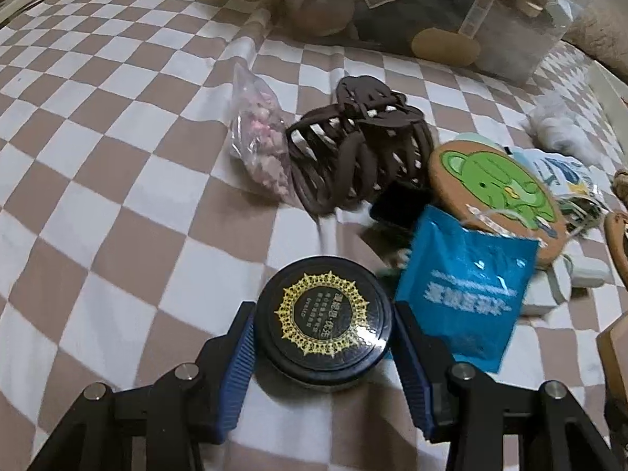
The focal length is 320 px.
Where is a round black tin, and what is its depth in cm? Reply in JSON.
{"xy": [322, 328], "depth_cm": 10.0}
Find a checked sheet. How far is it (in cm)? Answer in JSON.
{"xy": [87, 130], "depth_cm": 15.7}
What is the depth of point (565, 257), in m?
0.153
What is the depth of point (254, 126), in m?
0.150
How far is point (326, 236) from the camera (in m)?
0.155
